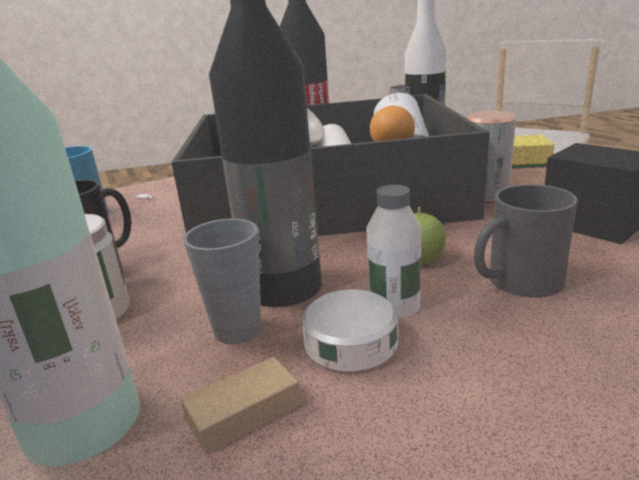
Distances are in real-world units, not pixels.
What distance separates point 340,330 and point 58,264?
0.719 ft

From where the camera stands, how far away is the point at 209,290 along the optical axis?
0.449 metres

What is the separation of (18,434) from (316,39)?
0.731m

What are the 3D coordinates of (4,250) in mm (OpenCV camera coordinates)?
(-183, 6, 294)

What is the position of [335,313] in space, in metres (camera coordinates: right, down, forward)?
(0.015, 0.065, 0.449)

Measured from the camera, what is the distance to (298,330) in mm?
491

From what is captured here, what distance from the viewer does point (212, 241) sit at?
0.485 meters

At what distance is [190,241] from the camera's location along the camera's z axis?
461 mm

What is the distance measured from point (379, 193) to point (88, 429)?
0.300 m

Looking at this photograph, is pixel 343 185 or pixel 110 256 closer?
pixel 110 256

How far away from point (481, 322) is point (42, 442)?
1.225 feet

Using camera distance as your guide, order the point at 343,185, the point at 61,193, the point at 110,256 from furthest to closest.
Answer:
the point at 343,185 → the point at 110,256 → the point at 61,193

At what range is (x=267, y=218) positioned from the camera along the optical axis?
19.17 inches

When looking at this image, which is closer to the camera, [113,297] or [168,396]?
[168,396]

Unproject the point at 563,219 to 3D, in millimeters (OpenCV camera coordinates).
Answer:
(229, -19, 476)

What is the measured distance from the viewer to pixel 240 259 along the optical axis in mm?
438

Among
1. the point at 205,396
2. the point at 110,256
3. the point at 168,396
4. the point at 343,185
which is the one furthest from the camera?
the point at 343,185

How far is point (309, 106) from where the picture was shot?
2.944 ft

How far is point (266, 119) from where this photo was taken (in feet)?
1.469

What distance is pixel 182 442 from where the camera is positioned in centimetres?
37.3

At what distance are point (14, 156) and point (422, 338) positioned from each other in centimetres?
34.8

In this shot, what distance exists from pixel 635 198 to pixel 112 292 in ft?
1.919
